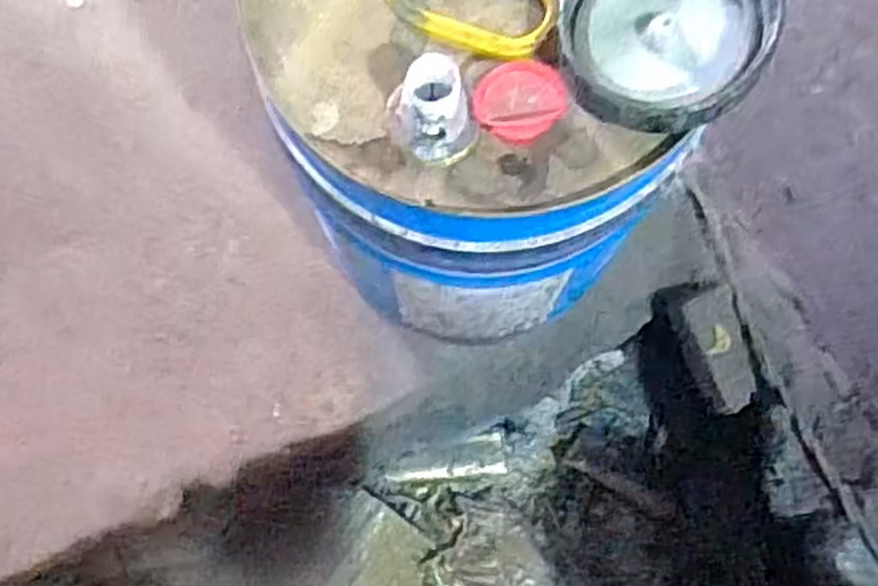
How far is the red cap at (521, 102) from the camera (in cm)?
39.5
